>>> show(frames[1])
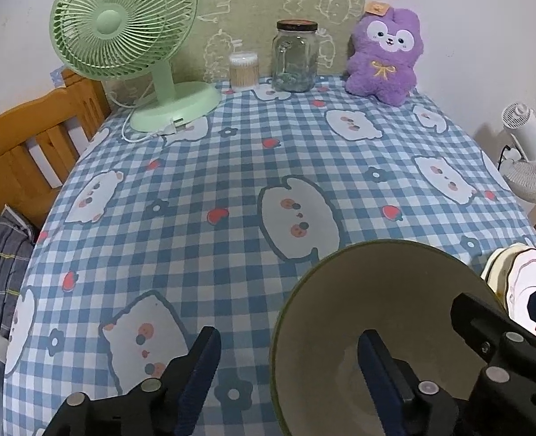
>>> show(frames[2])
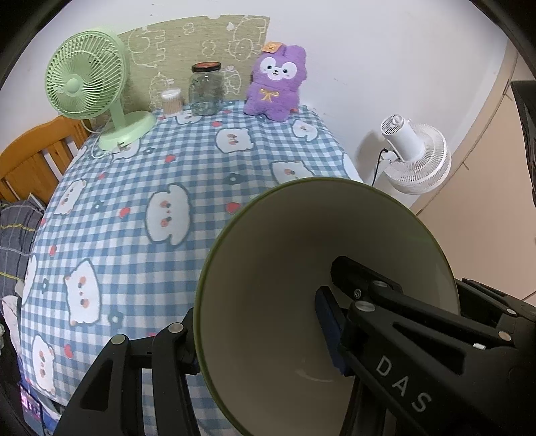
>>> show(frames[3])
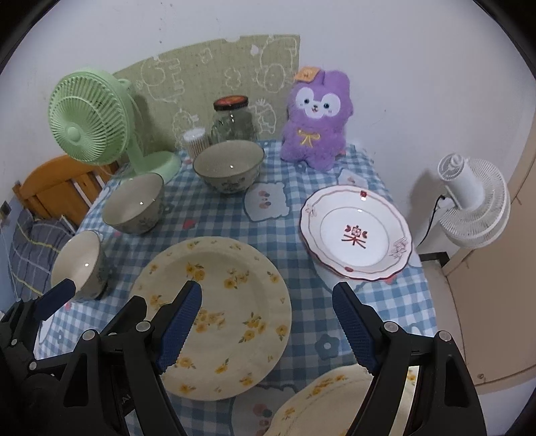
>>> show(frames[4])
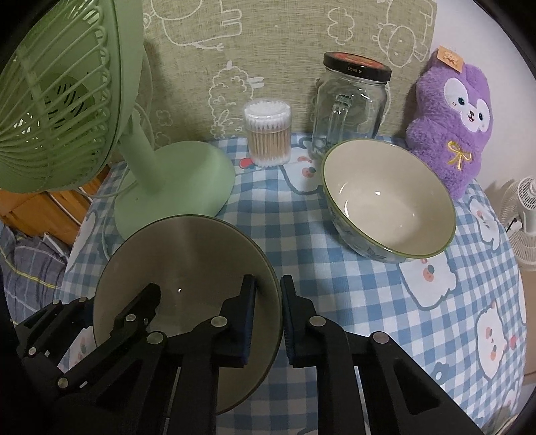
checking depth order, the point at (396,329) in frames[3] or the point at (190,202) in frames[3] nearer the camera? the point at (396,329) in frames[3]
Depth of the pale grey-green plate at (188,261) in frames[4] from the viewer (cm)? about 14.9 cm
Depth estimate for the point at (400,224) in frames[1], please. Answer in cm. about 26.6 cm
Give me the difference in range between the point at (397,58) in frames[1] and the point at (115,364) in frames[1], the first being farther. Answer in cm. about 22.3 cm
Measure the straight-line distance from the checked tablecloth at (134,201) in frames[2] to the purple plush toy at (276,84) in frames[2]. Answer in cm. about 40.2 cm
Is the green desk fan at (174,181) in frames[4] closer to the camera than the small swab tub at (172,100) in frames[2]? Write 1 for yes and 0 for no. 1
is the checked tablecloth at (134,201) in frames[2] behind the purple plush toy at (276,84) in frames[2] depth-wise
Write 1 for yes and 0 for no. 0
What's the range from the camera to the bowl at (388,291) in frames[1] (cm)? about 13.3 cm
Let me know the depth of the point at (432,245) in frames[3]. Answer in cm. about 89.3 cm
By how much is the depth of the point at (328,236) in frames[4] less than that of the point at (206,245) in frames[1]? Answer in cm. 6.1 cm
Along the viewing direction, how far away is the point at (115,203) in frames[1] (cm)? about 30.5 cm
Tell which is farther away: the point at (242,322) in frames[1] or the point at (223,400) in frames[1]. the point at (242,322) in frames[1]
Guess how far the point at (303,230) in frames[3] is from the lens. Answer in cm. about 27.6 cm
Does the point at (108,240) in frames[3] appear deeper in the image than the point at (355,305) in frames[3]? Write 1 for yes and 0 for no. 1
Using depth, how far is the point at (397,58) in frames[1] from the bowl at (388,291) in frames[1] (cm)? about 46.7 cm
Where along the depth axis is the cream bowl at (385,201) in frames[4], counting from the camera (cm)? about 17.9 cm
